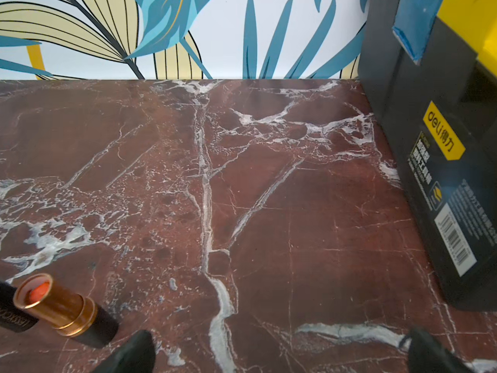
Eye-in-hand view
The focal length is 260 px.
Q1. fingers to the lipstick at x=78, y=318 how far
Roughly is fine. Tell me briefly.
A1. Distance from the fingertips to the lipstick at x=78, y=318: 0.12 m.

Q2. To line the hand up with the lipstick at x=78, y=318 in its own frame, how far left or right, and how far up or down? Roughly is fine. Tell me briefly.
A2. It's 0.11 m to the left and 0.03 m down.

